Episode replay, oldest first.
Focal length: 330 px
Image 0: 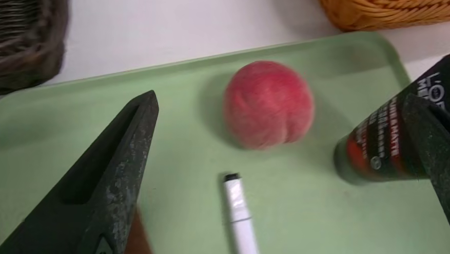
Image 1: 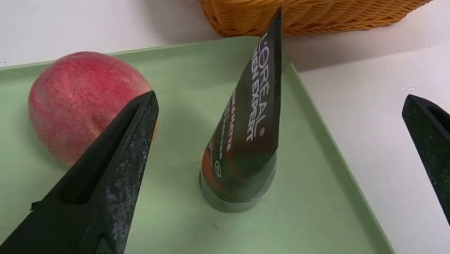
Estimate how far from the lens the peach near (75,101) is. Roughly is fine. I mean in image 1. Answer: about 181 mm
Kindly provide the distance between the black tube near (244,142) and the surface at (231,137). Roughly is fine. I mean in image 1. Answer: about 22 mm
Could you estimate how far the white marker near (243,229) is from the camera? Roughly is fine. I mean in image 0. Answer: about 256 mm
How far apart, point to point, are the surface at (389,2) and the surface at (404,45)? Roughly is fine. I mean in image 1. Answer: about 79 mm
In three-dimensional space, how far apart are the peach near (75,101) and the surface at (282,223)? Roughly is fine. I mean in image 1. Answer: about 154 mm
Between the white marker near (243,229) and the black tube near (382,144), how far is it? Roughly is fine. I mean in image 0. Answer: about 122 mm
